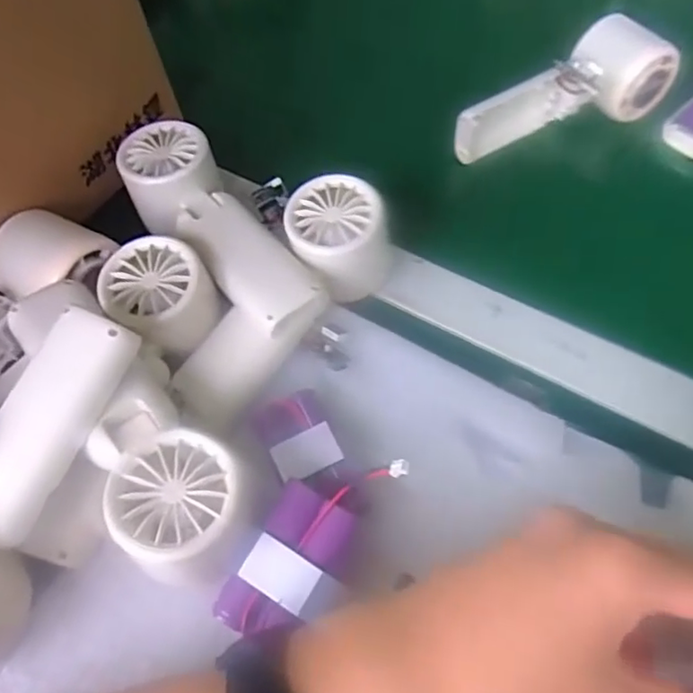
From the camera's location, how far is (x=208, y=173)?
36.7 centimetres

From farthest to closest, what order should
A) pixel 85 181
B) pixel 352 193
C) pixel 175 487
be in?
1. pixel 85 181
2. pixel 352 193
3. pixel 175 487

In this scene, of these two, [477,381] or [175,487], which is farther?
[477,381]

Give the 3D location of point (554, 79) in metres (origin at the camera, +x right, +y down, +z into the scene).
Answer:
(0.144, -0.185, 0.415)

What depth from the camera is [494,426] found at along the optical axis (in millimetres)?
312

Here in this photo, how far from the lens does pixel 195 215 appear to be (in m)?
0.348

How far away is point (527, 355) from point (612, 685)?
7.44 inches

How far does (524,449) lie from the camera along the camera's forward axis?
30.4 cm

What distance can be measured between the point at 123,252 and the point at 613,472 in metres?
0.277

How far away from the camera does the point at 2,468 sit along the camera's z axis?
255 millimetres

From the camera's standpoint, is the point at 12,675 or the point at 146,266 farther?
the point at 146,266

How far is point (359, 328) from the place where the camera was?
337 mm

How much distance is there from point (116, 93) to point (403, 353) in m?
0.239

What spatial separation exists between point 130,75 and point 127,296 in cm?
16.0

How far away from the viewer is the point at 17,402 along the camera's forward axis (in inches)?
10.40

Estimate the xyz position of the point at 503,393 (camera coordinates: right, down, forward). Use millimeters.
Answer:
(85, 25, 324)

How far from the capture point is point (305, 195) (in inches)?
13.39

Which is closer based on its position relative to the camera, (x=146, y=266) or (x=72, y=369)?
(x=72, y=369)

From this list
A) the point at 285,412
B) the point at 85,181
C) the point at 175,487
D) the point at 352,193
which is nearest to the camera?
the point at 175,487

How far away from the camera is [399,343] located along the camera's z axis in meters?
0.337

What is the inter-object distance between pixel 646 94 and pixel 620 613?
380 millimetres

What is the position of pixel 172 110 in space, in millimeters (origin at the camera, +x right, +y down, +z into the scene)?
(-122, -166, 421)

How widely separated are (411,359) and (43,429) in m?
0.184
